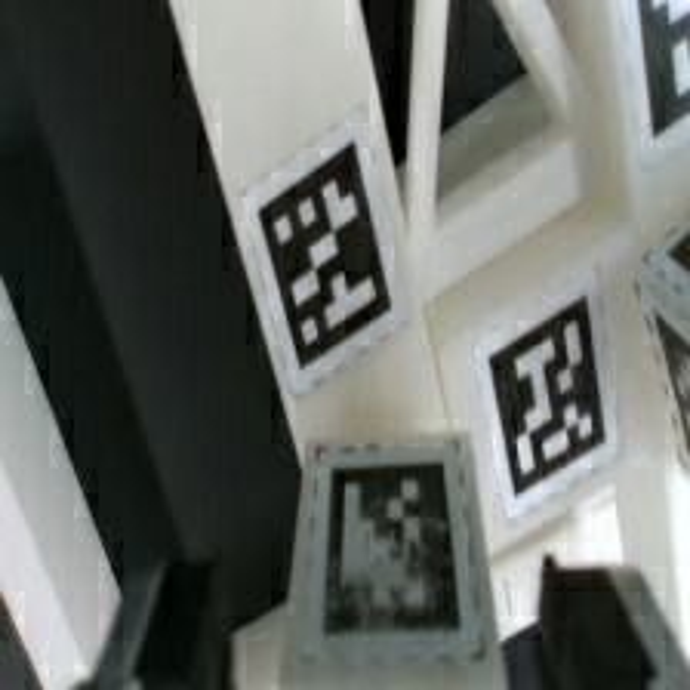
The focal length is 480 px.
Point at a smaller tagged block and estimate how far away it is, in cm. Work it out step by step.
Position in the image: (318, 229)
Edges: (260, 271), (392, 239)
Apparent span = √((392 - 260)² + (271 - 239)²) = 136 px
Physical span ≈ 2.6 cm
Depth = focal length × physical span / apparent span = 480 × 2.6 / 136 = 9.2 cm
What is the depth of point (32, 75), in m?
0.188
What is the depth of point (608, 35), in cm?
8.9
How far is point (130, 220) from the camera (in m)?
0.202
